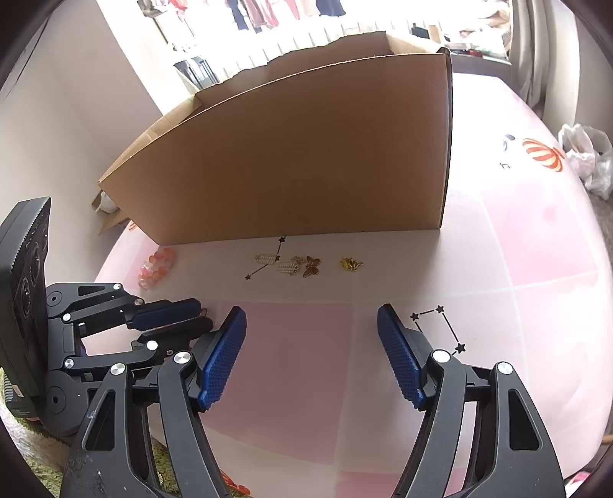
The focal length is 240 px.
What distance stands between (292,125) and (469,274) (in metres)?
0.128

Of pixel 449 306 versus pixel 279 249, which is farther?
pixel 279 249

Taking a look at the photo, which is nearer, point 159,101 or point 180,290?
point 180,290

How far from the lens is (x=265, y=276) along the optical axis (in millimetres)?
167

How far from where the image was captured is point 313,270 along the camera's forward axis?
156mm

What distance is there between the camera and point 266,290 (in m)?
0.159

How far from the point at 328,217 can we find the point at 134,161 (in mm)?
152

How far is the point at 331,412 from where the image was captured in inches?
3.99

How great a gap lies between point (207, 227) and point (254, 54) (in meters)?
2.158

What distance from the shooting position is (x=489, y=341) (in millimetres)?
94

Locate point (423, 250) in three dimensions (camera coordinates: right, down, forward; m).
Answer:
(0.070, -0.001, 0.138)

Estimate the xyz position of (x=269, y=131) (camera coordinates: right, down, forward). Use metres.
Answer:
(-0.021, -0.059, 0.103)

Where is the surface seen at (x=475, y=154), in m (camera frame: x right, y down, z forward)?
(0.156, -0.094, 0.173)

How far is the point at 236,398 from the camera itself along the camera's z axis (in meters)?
0.119

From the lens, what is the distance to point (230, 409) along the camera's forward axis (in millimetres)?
115

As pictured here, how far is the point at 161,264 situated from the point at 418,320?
0.808ft

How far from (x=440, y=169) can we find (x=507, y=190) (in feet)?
0.329

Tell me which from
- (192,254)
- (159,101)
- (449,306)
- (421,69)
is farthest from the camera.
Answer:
(159,101)

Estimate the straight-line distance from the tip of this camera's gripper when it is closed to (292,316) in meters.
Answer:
0.019

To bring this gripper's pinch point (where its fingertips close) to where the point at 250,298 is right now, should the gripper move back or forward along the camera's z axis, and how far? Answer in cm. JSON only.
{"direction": "forward", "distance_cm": 3.0}

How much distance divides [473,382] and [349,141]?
0.379 feet

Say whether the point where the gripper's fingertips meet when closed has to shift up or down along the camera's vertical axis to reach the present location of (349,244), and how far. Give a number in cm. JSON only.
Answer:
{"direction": "up", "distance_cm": 4.2}

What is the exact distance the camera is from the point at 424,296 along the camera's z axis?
0.400 ft

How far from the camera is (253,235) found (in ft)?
0.619

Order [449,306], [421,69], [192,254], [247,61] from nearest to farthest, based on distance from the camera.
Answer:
[421,69], [449,306], [192,254], [247,61]

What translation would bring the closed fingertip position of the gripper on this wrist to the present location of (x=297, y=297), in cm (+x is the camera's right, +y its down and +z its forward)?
(-1.1, -0.8, 1.9)

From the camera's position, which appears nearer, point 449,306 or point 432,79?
point 432,79
